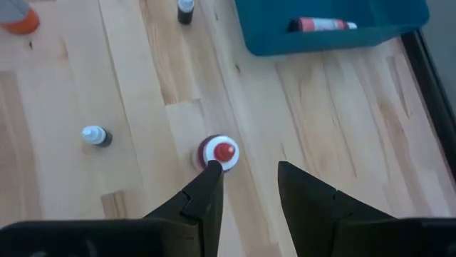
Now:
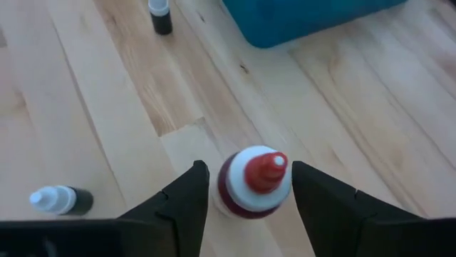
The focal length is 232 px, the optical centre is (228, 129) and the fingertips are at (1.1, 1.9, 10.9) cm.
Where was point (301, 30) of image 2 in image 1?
[288, 50]
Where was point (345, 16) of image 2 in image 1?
[326, 46]
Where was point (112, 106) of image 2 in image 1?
[134, 72]
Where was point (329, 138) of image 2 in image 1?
[283, 136]
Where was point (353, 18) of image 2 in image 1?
[332, 48]
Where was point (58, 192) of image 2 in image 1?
[98, 131]
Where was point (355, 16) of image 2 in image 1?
[334, 47]
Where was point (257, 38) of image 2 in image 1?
[255, 47]
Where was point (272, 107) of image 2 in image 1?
[250, 103]
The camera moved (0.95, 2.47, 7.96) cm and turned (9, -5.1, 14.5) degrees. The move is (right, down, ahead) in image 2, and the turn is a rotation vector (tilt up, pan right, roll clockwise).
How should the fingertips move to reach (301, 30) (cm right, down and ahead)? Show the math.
Same point in image 1: (288, 50)
Lens distortion: small
Without the rotation = (288, 50) rotated by (-9, 5.1, -14.5) degrees = (290, 73)
Parallax in y = 73 − 30 = 43 px
Pixels from centre = 73 − 129 = -56 px
Depth = (focal length × move down − pixels from centre × move ahead) / parallax = (232 × 2.47 − (-56) × 7.96) / 43 = (573.04 − (-445.76)) / 43 = 1018.8 / 43 = 23.7 cm
Right of the camera ≈ 7.4 cm
Down from the camera ≈ -10.3 cm
Offset = (right, down, depth) − fingertips = (7.4, -10.3, 23.7) − (1.1, 1.9, 10.9) = (6.3, -12.2, 12.8) cm
Between the fingers? no
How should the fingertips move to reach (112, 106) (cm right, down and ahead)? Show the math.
Same point in image 1: (134, 72)
Lens distortion: small
Without the rotation = (134, 72) rotated by (-9, 5.1, -14.5) degrees = (152, 132)
Parallax in x = 152 − 112 = 40 px
Pixels from centre = 152 − 228 = -76 px
Depth = (focal length × move right − pixels from centre × move ahead) / parallax = (232 × 0.95 − (-76) × 7.96) / 40 = (220.4 − (-604.96)) / 40 = 825.36 / 40 = 20.6 cm
Right of the camera ≈ -10.5 cm
Down from the camera ≈ -2.1 cm
Offset = (right, down, depth) − fingertips = (-10.5, -2.1, 20.6) − (1.1, 1.9, 10.9) = (-11.6, -4.0, 9.7) cm
Between the fingers? no
